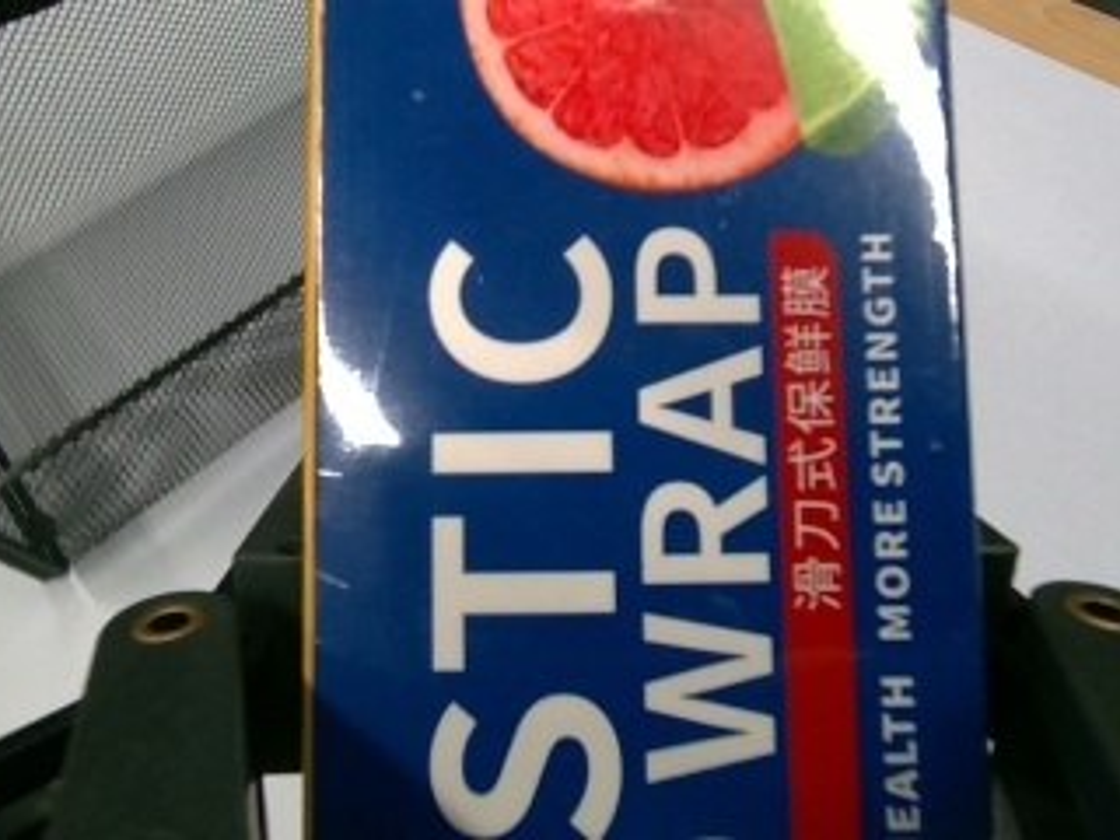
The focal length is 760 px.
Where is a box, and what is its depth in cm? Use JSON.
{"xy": [649, 456], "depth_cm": 6.7}
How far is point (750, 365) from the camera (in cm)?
6.8
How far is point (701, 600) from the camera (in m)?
0.07
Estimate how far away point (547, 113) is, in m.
0.07
